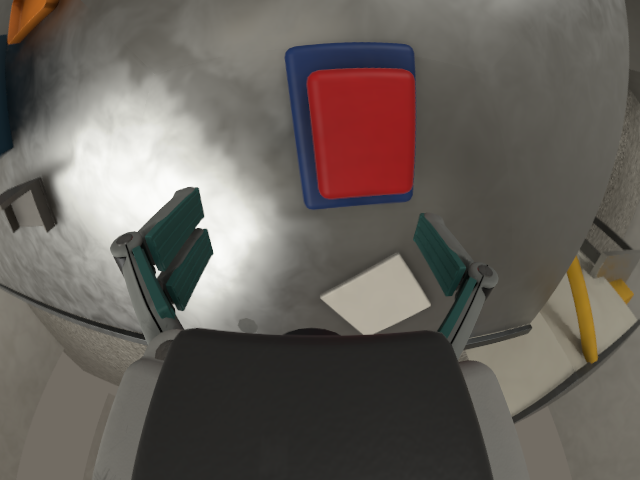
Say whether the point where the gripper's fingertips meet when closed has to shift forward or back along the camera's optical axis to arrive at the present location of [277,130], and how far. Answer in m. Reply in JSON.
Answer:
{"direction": "forward", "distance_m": 0.076}

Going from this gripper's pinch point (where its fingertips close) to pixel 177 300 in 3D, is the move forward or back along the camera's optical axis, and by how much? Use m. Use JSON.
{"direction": "back", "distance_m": 0.034}

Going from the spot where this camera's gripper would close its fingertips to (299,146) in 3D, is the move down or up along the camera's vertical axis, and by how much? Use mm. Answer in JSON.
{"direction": "up", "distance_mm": 64}

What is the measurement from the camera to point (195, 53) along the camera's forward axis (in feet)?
0.52

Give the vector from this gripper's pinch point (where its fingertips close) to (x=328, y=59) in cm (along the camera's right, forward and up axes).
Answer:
(1.1, 1.0, 12.0)

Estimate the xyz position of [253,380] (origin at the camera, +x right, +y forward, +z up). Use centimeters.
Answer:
(-0.6, 1.8, -1.2)

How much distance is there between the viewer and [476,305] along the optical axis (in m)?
0.08

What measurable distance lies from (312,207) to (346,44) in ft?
0.45

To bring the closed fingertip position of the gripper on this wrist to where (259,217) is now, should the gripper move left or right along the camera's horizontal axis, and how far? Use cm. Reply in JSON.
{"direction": "left", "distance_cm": 6.1}

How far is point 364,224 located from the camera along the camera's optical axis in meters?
0.27

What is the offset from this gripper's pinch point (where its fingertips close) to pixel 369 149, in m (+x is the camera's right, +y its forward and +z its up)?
(0.037, 0.016, 0.049)

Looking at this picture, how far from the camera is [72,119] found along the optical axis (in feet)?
0.54

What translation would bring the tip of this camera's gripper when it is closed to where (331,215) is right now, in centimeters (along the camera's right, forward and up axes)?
(1.7, 12.8, 1.7)

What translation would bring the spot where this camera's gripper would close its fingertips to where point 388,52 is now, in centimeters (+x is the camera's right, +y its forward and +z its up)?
(5.5, 0.5, 12.8)

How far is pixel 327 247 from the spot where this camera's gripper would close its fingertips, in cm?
15.3

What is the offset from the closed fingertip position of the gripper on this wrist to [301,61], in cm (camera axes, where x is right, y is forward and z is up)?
(-0.9, 1.0, 11.8)

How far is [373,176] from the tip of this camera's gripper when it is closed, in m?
0.06

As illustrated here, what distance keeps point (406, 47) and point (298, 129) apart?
0.11 metres

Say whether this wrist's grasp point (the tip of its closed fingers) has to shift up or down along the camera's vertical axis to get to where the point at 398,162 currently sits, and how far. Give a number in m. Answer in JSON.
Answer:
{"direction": "up", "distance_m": 0.043}
